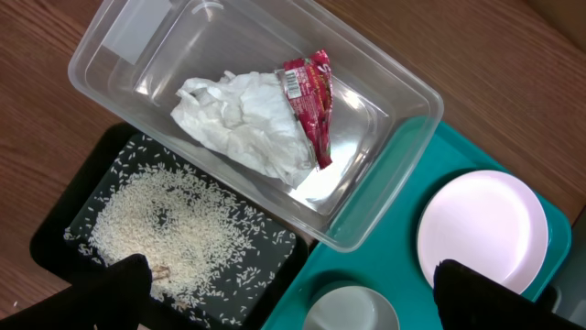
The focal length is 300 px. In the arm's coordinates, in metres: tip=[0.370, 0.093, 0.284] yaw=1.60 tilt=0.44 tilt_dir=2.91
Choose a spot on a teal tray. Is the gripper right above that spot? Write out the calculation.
Teal tray: pixel (381, 266)
Going straight down, the gripper lands at: (267, 184)
Offset right in the picture ≈ 0.154 m
Offset up in the picture ≈ -0.112 m
Picture right, in the arm's axes = (cos(yaw), sin(yaw)) = (cos(1.60), sin(1.60)) = (-0.029, 1.000)
Picture up, in the arm's axes = (-sin(yaw), cos(yaw)) = (-1.000, -0.029)
Move = offset right × picture right + offset up × picture up = 0.154 × (-0.029, 1.000) + (-0.112) × (-1.000, -0.029) = (0.108, 0.157) m
New position = tip + move = (0.370, 0.093) + (0.108, 0.157) = (0.478, 0.250) m
Distance to move = √(0.108² + 0.157²) = 0.191 m
Lined up (within 0.02 m)? 0.191 ≥ 0.02, so no
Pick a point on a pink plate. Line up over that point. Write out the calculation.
Pink plate: pixel (482, 225)
Going straight down, the gripper lands at: (267, 184)
Offset right in the picture ≈ 0.297 m
Offset up in the picture ≈ -0.057 m
Picture right, in the arm's axes = (cos(yaw), sin(yaw)) = (cos(1.60), sin(1.60)) = (-0.029, 1.000)
Picture up, in the arm's axes = (-sin(yaw), cos(yaw)) = (-1.000, -0.029)
Move = offset right × picture right + offset up × picture up = 0.297 × (-0.029, 1.000) + (-0.057) × (-1.000, -0.029) = (0.048, 0.299) m
New position = tip + move = (0.370, 0.093) + (0.048, 0.299) = (0.418, 0.392) m
Distance to move = √(0.048² + 0.299²) = 0.303 m
Lined up already (within 0.02 m)? 0.303 ≥ 0.02, so no
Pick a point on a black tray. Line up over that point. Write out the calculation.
Black tray: pixel (56, 255)
Going straight down, the gripper lands at: (267, 184)
Offset right in the picture ≈ -0.254 m
Offset up in the picture ≈ -0.086 m
Picture right, in the arm's axes = (cos(yaw), sin(yaw)) = (cos(1.60), sin(1.60)) = (-0.029, 1.000)
Picture up, in the arm's axes = (-sin(yaw), cos(yaw)) = (-1.000, -0.029)
Move = offset right × picture right + offset up × picture up = -0.254 × (-0.029, 1.000) + (-0.086) × (-1.000, -0.029) = (0.093, -0.252) m
New position = tip + move = (0.370, 0.093) + (0.093, -0.252) = (0.463, -0.159) m
Distance to move = √(0.093² + (-0.252)²) = 0.269 m
Lined up already (within 0.02 m)? 0.269 ≥ 0.02, so no
